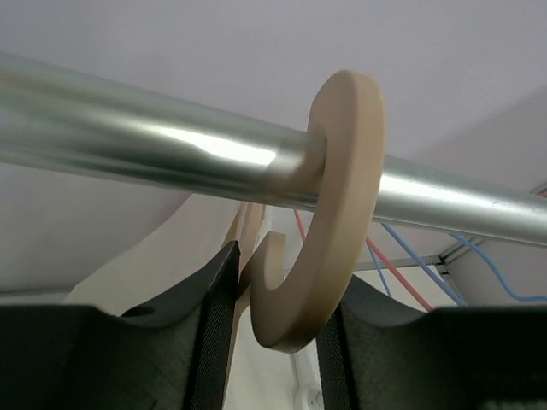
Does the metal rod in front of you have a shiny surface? Yes, the metal rod is shiny and reflects light.
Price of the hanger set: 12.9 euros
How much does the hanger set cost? The hanger set costs 12.9 euros.
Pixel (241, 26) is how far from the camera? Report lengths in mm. 272 millimetres
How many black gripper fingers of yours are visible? Two
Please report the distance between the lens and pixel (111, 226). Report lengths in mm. 431 millimetres
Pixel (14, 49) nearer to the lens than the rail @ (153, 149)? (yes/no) No
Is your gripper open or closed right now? Partly open
